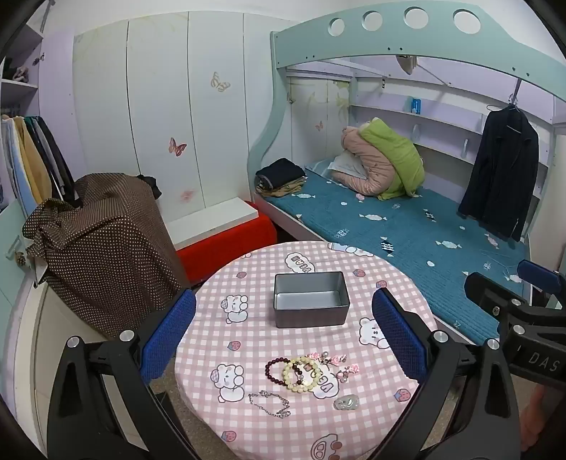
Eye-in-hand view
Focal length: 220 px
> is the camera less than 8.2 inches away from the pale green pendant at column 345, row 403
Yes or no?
no
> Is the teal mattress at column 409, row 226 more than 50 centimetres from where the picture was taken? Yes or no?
yes
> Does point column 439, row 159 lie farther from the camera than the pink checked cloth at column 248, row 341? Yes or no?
yes
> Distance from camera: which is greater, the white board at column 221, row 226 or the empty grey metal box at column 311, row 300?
The more distant is the white board.
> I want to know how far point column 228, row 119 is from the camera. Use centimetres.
I'd say 134.2 centimetres.
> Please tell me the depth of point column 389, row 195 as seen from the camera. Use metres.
Point column 389, row 195 sits about 1.440 metres away.
